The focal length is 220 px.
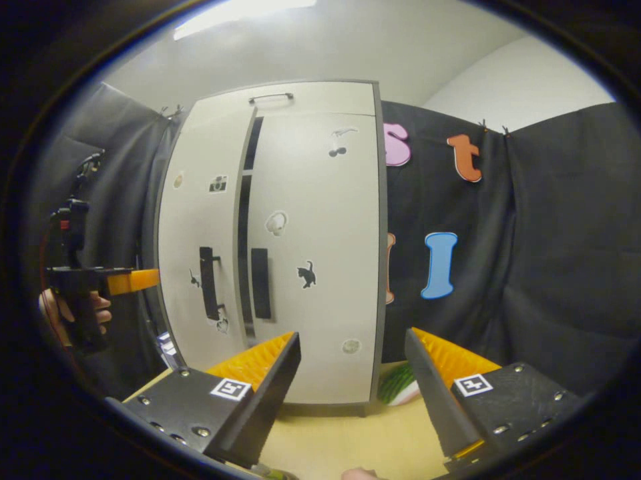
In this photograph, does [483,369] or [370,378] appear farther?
[370,378]

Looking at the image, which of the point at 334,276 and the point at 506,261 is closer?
the point at 334,276

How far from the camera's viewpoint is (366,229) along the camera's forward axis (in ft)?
1.355

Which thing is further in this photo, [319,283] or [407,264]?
[407,264]

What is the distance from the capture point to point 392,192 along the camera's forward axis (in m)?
0.765

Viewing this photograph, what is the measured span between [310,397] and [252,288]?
364 millimetres

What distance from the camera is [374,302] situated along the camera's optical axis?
1.352ft

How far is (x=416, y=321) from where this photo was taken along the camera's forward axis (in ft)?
2.534

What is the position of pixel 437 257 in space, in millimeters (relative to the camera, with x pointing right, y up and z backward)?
(468, -80, -765)

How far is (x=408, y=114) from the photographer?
2.529ft

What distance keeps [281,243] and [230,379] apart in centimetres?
34.7

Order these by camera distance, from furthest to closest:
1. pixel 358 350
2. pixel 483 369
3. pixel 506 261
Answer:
pixel 506 261
pixel 358 350
pixel 483 369

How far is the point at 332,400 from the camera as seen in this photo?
418 mm

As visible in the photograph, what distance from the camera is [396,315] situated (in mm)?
775

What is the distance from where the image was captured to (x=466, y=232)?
29.84 inches

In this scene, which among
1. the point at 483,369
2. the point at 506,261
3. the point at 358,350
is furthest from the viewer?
the point at 506,261

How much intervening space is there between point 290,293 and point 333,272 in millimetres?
101

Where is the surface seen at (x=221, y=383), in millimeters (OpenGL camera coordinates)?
(-48, -72, -69)

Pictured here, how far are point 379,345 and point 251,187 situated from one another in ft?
1.561

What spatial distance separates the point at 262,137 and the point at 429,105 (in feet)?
7.428

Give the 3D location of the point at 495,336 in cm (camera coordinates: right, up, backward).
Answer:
(89.0, -57.6, -72.6)

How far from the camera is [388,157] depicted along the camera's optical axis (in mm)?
763

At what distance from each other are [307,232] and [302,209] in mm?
52
